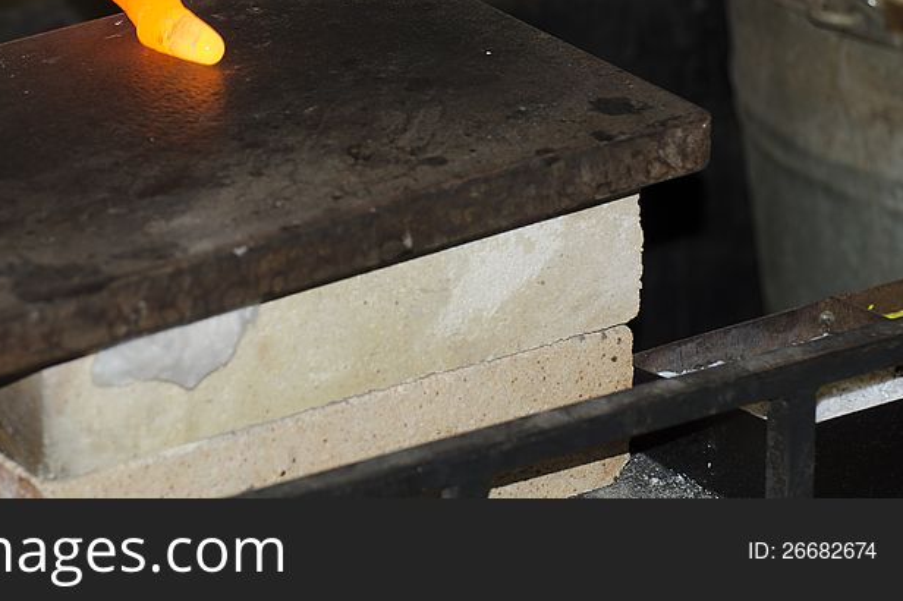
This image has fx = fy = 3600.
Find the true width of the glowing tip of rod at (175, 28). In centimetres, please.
1.7 cm
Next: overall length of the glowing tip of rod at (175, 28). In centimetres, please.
3.3 cm
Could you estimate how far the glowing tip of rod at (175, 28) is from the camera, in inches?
47.0 in
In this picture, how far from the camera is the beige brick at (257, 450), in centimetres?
113.5 cm
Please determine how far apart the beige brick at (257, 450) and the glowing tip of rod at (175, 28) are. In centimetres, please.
14.9 cm
